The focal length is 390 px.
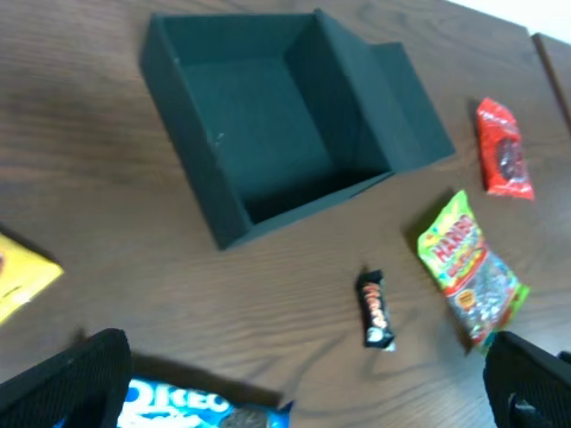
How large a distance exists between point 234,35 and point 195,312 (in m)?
0.27

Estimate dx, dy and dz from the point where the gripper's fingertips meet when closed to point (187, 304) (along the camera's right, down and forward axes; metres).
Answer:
(-0.089, 0.046, 0.246)

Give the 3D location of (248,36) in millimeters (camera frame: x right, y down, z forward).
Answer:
(-38, -185, 403)

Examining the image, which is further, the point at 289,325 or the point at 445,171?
the point at 445,171

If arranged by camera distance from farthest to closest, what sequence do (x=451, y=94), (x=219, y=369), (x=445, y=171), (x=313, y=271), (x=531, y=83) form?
(x=531, y=83) > (x=451, y=94) > (x=445, y=171) > (x=313, y=271) > (x=219, y=369)

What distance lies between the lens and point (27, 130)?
0.32 m

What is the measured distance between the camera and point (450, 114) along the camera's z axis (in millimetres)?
616

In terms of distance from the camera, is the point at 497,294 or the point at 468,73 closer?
the point at 497,294

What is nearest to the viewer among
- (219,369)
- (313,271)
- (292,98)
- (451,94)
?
(219,369)

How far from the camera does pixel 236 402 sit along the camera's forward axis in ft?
1.10

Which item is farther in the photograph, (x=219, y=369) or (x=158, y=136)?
(x=158, y=136)

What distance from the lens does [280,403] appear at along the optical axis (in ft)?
1.16

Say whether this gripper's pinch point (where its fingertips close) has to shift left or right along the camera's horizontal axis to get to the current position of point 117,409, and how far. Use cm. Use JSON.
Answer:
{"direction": "left", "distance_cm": 4.5}

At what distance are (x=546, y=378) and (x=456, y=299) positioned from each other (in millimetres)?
441

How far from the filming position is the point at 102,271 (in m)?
0.32

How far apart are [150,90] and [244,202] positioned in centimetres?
14.1

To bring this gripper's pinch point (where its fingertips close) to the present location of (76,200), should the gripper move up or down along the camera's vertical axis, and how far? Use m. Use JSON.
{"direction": "up", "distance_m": 0.045}

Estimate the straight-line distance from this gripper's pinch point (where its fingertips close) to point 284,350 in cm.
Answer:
29.1

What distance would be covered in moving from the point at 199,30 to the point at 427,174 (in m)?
0.36

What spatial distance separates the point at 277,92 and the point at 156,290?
0.26 meters

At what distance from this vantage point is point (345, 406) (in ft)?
1.25

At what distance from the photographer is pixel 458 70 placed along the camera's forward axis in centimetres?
66.7

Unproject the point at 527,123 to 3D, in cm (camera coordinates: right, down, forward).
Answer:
(47.8, -18.0, 73.4)

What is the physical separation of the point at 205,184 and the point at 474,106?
53.4 cm

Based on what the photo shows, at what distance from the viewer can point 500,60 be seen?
756 mm

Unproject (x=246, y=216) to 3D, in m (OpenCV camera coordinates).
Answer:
(-0.029, 0.002, 0.303)

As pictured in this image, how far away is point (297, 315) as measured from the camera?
1.267ft
